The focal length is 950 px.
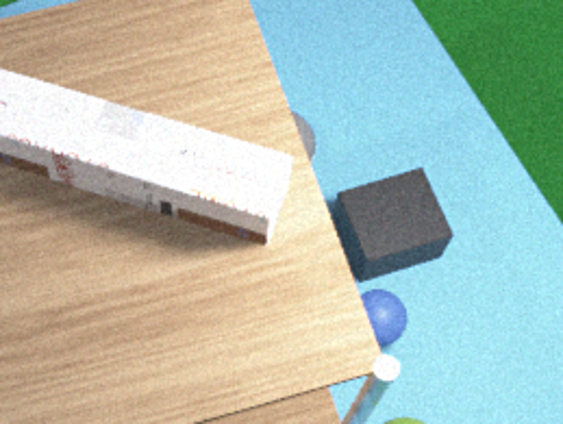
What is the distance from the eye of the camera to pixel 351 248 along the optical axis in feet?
3.187

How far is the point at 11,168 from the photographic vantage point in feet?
1.984

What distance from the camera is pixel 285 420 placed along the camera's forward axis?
726mm

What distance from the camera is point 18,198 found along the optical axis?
59.6cm
